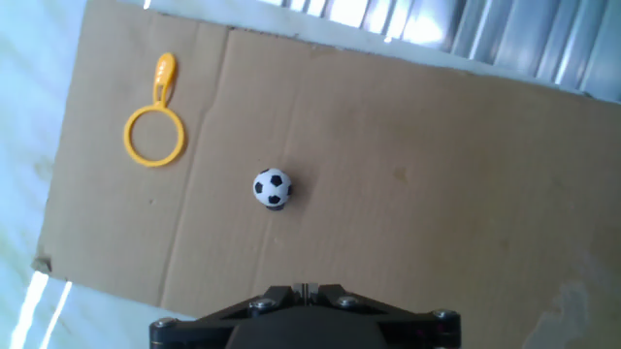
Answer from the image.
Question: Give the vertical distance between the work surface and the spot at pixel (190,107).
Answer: ~0 mm

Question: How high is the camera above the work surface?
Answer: ~415 mm

